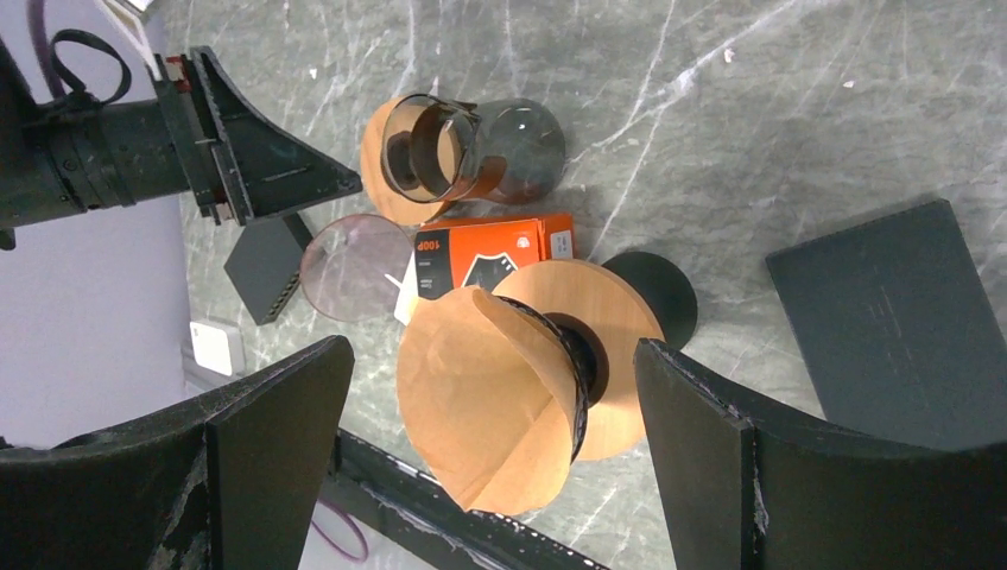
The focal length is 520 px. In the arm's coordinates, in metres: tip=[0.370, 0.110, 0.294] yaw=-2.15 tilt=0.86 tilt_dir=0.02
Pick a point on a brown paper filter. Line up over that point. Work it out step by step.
Brown paper filter: pixel (487, 388)
Going straight down, the gripper lands at: (717, 247)
Gap right in the picture ≈ -0.075 m
Gap up in the picture ≈ -0.064 m
Picture right, in the arm's axes = (cos(yaw), sin(yaw)) = (cos(-2.15), sin(-2.15)) = (-0.547, -0.837)
Picture up, in the arm's axes = (-sin(yaw), cos(yaw)) = (0.837, -0.547)
Move = gap right * picture right + gap up * picture up = -0.075 * (-0.547, -0.837) + (-0.064) * (0.837, -0.547) = (-0.013, 0.098) m
New position = tip + move = (0.370, 0.110) + (-0.013, 0.098) = (0.357, 0.208) m
Distance to move = sqrt((-0.013)^2 + 0.098^2) = 0.099 m
Lined up before moving (within 0.02 m)? 0.099 >= 0.02, so no
